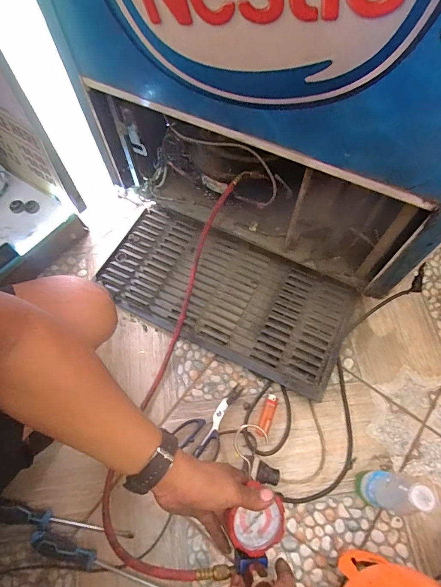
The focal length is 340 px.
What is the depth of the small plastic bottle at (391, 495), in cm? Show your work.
Edges: (355, 481), (436, 505)
Actual size ≈ 13.1 cm
Apparent size = √((436 - 355)² + (505 - 481)²) = 84 px
Depth = focal length × actual size / apparent size = 340 × 13.1 / 84 = 53.0 cm
